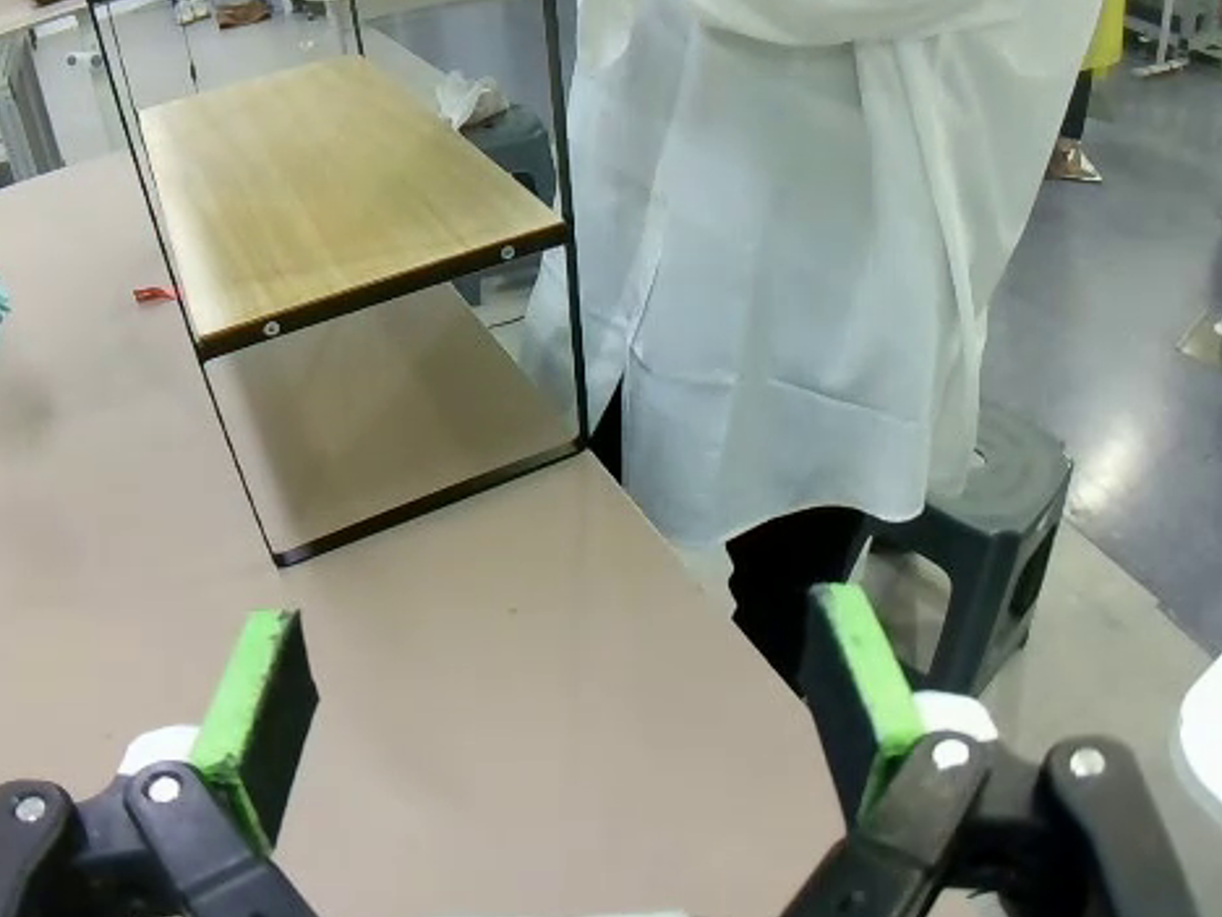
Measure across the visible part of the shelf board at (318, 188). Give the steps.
Real size ~ 19.6 cm
Endpoints: (167, 238), (462, 141)
Apparent size = sqrt((462 - 167)**2 + (238 - 141)**2) = 311 px
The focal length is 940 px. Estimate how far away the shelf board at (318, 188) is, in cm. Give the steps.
Distance from the camera = focal length * real size / apparent size = 940 * 19.6 / 311 = 59.2 cm
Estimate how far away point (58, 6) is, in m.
2.104
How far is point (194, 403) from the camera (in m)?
0.666
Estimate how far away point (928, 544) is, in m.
1.128
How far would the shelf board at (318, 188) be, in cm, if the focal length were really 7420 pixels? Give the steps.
Distance from the camera = focal length * real size / apparent size = 7420 * 19.6 / 311 = 467.6 cm
